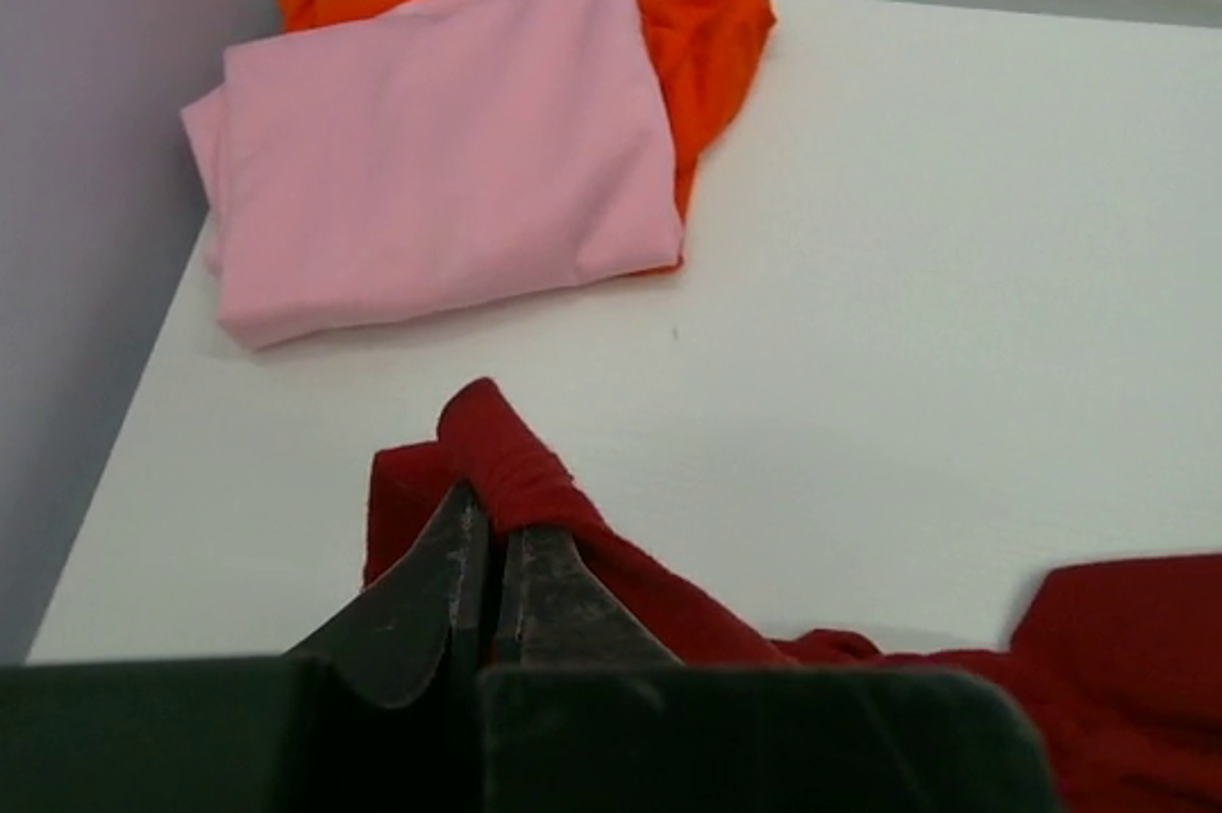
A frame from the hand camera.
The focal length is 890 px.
the light pink t-shirt at column 428, row 141 width (real) (inches): 10
the orange-red t-shirt at column 709, row 28 range from camera (inches): 20
